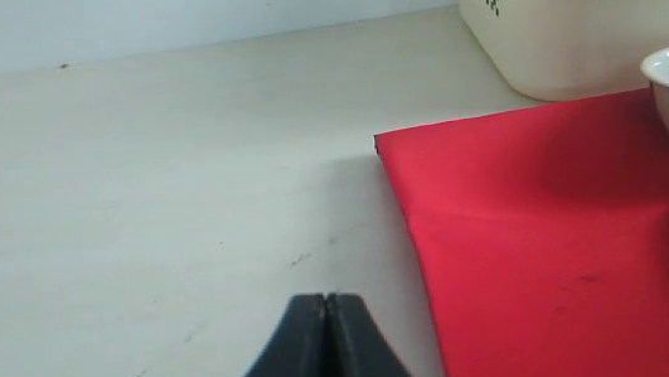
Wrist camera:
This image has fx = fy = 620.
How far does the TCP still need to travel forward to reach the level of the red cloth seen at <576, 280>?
18.1 cm
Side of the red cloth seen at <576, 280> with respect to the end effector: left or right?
right
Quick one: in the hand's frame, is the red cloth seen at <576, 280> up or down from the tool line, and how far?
9.3 cm down
